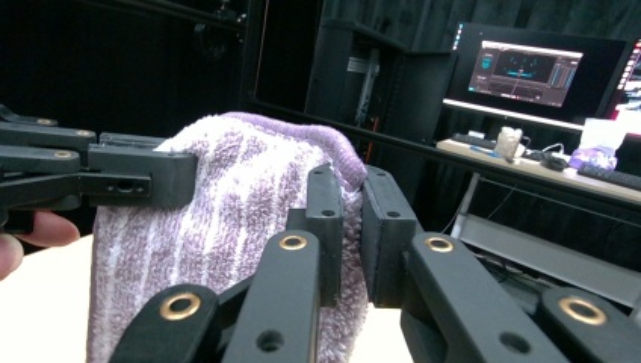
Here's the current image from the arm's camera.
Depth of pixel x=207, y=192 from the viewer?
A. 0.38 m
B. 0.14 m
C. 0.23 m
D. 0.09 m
B. 0.14 m
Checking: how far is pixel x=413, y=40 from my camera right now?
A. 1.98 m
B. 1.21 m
A. 1.98 m
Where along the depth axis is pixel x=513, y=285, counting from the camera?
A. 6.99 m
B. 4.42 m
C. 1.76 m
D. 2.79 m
C. 1.76 m
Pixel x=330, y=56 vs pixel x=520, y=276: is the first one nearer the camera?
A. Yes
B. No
A. Yes
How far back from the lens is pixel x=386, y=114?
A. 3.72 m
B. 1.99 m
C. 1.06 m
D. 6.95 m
B. 1.99 m
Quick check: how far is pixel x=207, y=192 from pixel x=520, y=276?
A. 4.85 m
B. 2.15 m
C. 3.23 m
B. 2.15 m
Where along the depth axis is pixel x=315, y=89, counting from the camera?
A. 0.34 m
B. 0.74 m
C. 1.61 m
C. 1.61 m
